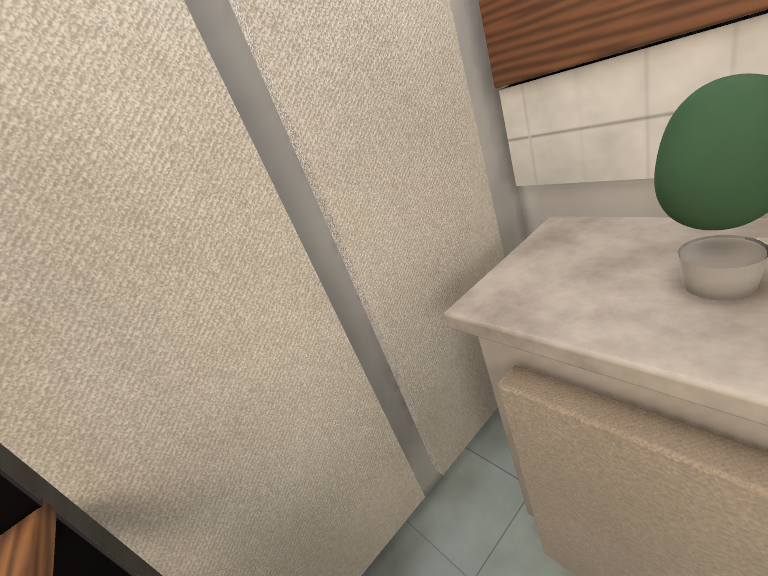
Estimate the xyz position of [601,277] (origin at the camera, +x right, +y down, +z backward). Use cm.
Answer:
(47.6, -2.3, -81.5)

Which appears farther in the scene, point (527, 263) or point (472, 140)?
point (472, 140)

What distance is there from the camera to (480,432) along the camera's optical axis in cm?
173.4

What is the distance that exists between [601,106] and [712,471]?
1017 mm

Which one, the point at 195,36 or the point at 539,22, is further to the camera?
the point at 539,22

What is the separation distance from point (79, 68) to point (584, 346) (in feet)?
3.09

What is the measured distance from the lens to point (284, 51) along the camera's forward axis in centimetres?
76.1

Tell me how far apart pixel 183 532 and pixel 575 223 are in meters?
1.23

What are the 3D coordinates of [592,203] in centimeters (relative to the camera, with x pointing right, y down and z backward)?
(80.4, -32.6, -143.5)

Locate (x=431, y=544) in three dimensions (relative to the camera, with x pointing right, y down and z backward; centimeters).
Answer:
(17.8, 96.2, -139.7)

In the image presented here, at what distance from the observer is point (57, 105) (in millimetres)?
563

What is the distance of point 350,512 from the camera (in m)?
1.08

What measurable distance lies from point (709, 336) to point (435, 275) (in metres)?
0.68

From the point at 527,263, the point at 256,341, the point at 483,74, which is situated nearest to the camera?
the point at 256,341

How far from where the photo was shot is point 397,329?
1087 millimetres

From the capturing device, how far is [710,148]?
1.726 feet

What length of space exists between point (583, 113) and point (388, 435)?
1.18 meters

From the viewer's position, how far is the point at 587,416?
724 mm

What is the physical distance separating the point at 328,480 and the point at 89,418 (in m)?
0.59

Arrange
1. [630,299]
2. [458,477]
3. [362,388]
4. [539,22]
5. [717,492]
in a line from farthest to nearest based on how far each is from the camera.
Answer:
1. [458,477]
2. [539,22]
3. [362,388]
4. [630,299]
5. [717,492]

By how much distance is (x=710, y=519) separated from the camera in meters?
0.63

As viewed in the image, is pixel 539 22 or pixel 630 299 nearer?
pixel 630 299

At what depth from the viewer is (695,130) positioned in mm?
539
